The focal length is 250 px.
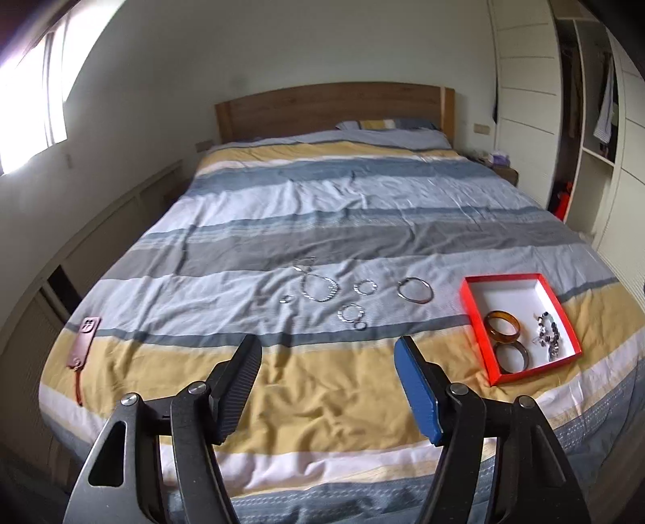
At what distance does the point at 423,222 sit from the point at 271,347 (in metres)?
0.526

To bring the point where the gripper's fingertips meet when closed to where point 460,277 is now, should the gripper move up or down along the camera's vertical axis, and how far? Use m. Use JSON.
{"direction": "up", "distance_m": 0.030}

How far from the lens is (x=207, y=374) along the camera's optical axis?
336mm

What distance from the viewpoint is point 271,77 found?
4.584 feet

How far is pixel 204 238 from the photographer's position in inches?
26.38

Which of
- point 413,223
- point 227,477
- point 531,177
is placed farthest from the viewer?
point 531,177

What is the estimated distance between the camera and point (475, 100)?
1.437 metres

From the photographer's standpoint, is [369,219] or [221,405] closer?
[221,405]

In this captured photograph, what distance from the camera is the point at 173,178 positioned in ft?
5.634

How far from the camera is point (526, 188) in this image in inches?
55.13

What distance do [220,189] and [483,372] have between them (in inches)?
46.86

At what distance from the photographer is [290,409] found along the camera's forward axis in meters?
0.290

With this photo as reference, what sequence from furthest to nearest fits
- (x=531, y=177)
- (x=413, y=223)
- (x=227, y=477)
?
(x=531, y=177) → (x=413, y=223) → (x=227, y=477)

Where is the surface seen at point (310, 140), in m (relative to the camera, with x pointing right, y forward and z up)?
(-0.114, 1.414, 0.850)

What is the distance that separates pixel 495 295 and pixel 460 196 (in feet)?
1.746

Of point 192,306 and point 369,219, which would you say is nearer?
point 192,306

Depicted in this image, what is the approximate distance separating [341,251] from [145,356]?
1.552ft

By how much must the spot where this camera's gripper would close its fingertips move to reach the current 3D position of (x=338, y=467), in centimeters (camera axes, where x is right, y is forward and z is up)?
(1.2, 9.4, -18.9)

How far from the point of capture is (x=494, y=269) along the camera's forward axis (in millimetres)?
474

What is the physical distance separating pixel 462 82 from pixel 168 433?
239.2 centimetres

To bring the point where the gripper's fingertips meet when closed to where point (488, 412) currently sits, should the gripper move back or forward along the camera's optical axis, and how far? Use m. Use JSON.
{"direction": "back", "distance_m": 0.066}

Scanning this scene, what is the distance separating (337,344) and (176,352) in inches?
11.24

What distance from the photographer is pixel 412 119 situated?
1.537 m

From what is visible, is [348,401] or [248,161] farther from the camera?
[248,161]

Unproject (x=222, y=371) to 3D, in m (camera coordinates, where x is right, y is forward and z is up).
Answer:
(-0.041, 0.086, -0.038)

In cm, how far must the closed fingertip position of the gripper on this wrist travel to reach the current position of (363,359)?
24.1

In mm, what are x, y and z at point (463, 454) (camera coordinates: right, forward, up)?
(38, 48, -50)
